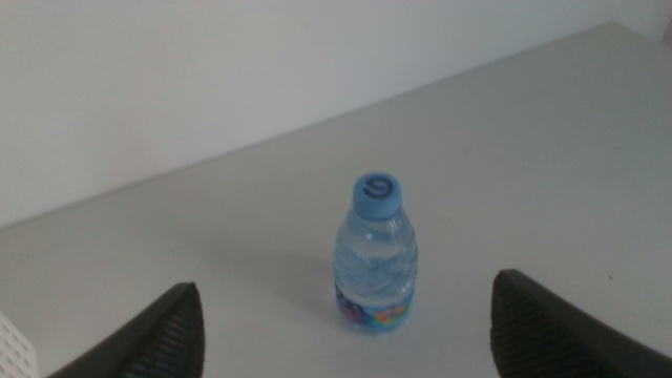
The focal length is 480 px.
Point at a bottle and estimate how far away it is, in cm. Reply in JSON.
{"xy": [375, 257], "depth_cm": 32.0}
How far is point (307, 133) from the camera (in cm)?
59.7
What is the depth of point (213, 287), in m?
0.444
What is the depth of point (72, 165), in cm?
48.8
